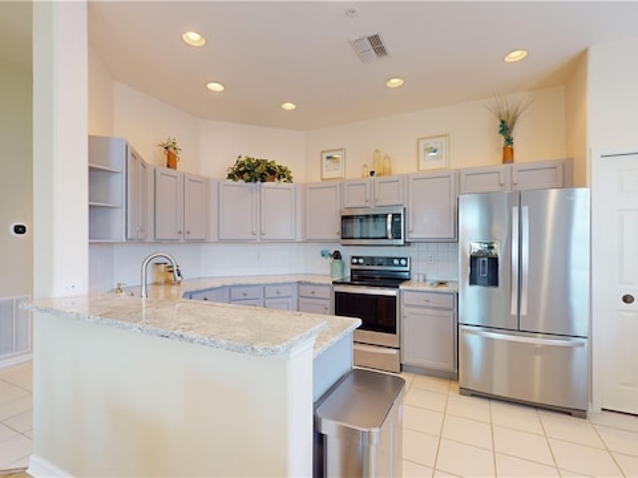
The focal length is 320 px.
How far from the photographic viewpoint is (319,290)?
3.82m

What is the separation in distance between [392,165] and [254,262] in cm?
229

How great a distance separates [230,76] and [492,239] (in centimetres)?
291

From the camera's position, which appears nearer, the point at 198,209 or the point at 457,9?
the point at 457,9

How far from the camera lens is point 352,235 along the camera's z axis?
3.88 m

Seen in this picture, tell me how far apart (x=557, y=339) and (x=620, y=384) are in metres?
0.61

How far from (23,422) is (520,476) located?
340 centimetres

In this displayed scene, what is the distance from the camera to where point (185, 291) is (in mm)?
3095

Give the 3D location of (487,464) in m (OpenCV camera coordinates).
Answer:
(1.05, 1.41, 1.97)

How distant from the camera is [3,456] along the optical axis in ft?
6.53

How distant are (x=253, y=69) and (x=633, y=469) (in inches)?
161

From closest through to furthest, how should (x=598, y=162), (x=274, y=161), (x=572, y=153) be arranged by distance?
(x=598, y=162) → (x=572, y=153) → (x=274, y=161)

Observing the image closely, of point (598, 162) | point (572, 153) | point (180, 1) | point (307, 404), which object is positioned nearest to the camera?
point (307, 404)

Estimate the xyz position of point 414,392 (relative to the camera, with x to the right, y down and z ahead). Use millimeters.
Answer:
(883, 1427, 2933)

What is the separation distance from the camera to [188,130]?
4.03 m

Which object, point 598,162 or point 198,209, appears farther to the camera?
point 198,209

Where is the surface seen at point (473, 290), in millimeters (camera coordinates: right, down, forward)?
(1399, 462, 2847)

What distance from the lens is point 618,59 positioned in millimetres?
2525

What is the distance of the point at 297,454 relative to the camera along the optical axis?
1.08 meters

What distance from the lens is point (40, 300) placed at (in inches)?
68.1

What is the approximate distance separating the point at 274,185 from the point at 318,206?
2.10ft

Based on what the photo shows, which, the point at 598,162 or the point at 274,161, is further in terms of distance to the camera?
the point at 274,161

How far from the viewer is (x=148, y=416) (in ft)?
4.59
